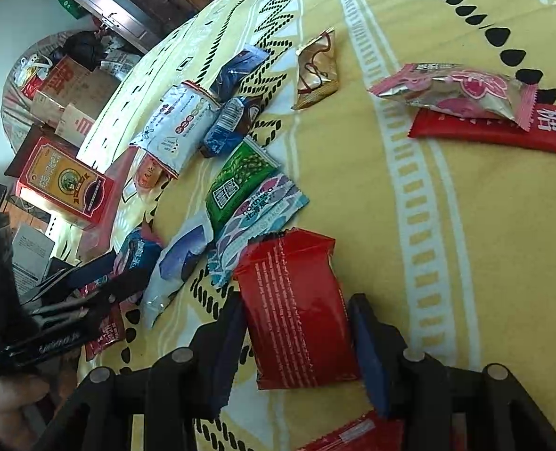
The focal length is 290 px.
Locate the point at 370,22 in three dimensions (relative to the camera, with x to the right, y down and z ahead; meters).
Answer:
(0.077, -0.176, 0.195)

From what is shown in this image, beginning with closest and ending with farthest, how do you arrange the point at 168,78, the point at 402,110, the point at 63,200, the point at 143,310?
the point at 402,110 → the point at 143,310 → the point at 63,200 → the point at 168,78

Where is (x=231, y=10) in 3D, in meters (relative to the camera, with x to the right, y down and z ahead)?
(-0.114, -0.485, 0.516)

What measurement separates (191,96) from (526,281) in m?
0.31

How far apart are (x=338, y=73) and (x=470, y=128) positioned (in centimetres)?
11.6

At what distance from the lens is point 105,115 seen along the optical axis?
0.91m

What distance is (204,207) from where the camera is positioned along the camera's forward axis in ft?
0.64

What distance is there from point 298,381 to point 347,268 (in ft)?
0.17

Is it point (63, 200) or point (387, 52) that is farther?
point (63, 200)

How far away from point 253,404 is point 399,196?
118 millimetres

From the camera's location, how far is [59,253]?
0.53 m

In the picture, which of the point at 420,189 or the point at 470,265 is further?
the point at 420,189

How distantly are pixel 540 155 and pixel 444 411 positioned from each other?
0.358ft

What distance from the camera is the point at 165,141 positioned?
260 mm

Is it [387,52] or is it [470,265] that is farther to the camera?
[387,52]

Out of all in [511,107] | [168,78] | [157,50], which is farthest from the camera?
[157,50]

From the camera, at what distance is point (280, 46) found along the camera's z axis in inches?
11.01

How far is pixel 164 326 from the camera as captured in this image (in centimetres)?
18.9

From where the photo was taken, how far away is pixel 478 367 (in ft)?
0.24

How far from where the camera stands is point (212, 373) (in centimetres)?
7.2

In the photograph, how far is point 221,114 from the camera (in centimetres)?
23.4

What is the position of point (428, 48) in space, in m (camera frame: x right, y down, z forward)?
(0.097, -0.118, 0.145)

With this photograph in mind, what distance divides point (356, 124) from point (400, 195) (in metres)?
0.06
